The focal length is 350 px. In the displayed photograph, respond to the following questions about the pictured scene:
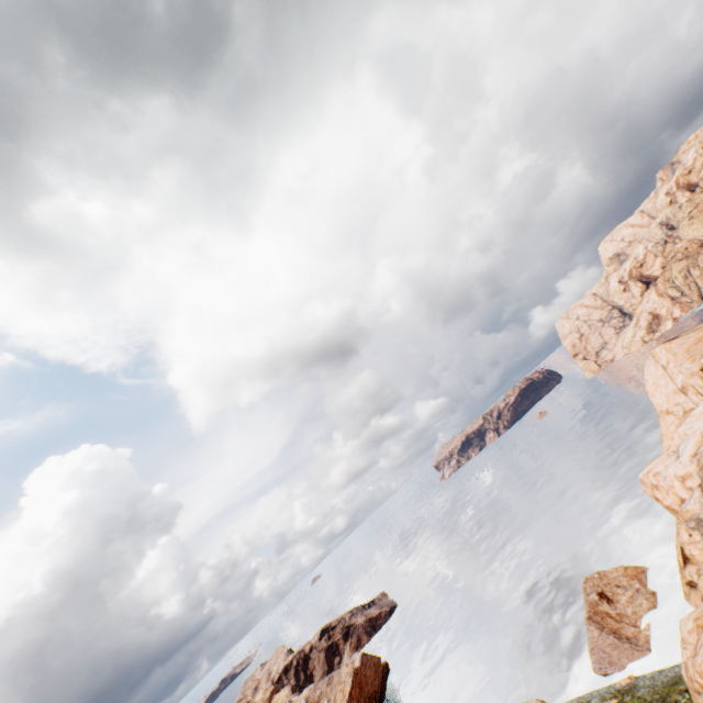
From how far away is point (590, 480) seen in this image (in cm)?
7338

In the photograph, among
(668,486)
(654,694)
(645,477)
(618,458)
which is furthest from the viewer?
(618,458)

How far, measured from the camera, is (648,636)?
35.4 m

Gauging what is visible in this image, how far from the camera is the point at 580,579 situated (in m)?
50.3

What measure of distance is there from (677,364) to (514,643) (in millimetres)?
44529

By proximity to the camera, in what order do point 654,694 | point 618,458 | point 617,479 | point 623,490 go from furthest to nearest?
point 618,458, point 617,479, point 623,490, point 654,694

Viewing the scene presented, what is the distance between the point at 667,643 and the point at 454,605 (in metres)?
47.3

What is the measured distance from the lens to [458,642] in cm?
6047

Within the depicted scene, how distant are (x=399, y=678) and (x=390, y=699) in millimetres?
4141

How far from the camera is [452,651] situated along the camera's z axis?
59500mm

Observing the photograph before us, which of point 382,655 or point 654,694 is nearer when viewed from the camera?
point 654,694

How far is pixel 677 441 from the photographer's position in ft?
77.5

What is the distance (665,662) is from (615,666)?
4.86 metres

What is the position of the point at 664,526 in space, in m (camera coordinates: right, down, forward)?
(41.37, 23.19, 46.53)

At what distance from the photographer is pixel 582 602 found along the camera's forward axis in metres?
46.2

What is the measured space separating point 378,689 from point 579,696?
136ft

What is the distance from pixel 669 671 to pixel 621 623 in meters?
7.65

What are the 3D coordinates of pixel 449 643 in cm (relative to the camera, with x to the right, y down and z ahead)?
(1743, 5170, 6231)

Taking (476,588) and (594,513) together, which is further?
(476,588)

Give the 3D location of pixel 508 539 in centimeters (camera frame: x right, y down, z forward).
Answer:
(3549, 4271, 7969)

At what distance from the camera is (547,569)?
58406 millimetres

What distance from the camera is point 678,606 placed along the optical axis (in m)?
35.7

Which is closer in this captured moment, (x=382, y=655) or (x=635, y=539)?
(x=635, y=539)
